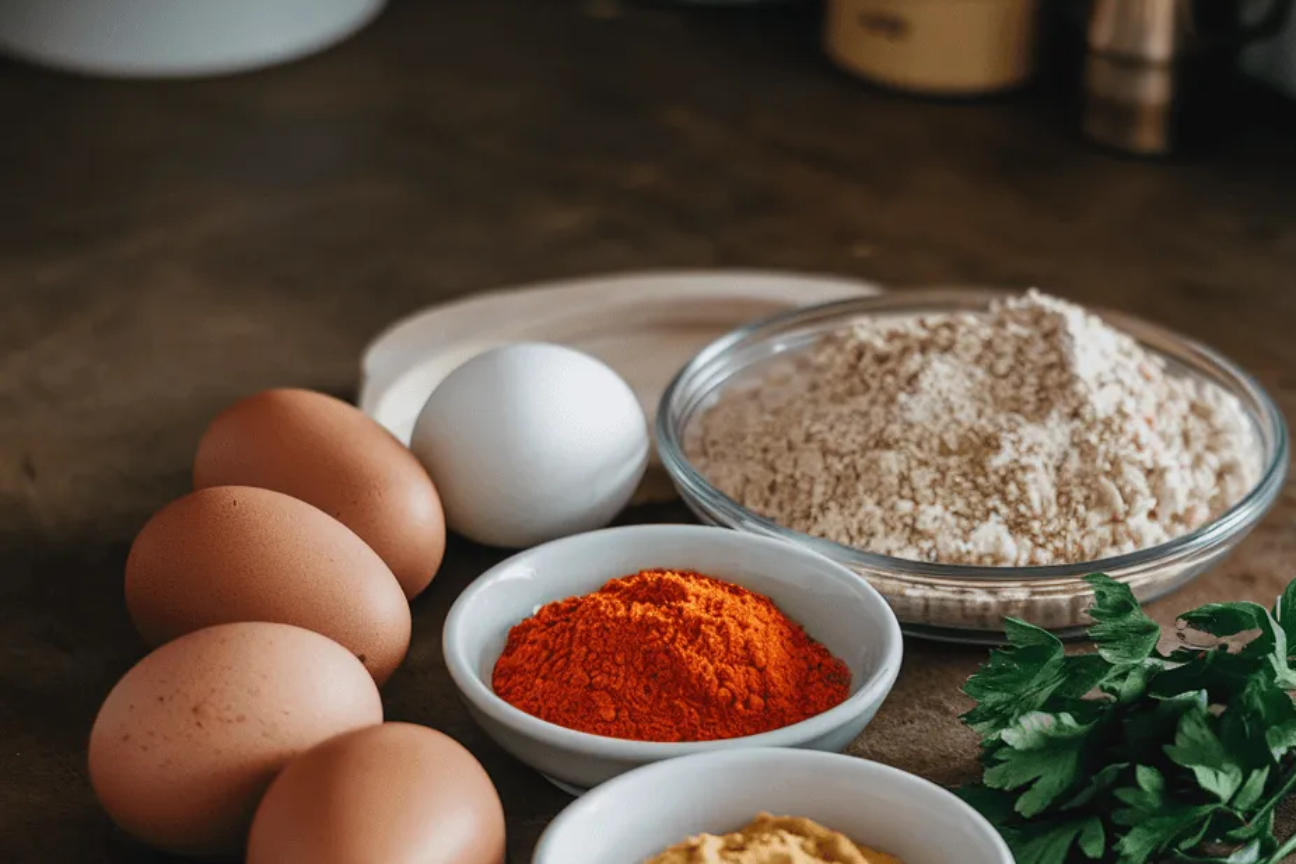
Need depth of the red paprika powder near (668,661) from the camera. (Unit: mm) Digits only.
605
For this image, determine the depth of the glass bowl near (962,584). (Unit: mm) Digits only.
644
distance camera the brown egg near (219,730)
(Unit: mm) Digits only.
558
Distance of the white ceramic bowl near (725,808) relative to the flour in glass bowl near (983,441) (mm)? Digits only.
145
